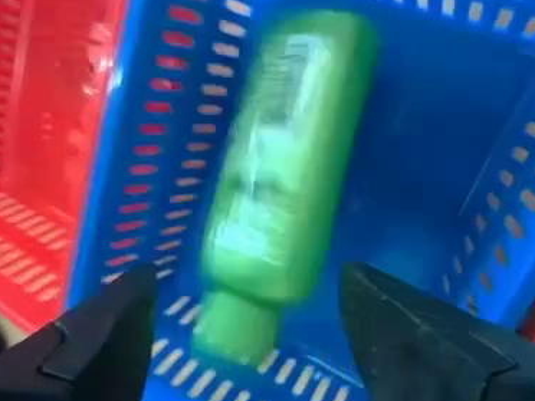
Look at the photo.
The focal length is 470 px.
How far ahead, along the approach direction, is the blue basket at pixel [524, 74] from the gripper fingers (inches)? 1.6
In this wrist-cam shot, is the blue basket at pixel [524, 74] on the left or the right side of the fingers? right
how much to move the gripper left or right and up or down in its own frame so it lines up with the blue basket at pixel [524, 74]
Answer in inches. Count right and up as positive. 3.0, 1.8
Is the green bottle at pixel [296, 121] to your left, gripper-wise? nope
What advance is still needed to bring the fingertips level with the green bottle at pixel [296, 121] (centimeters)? 4.2
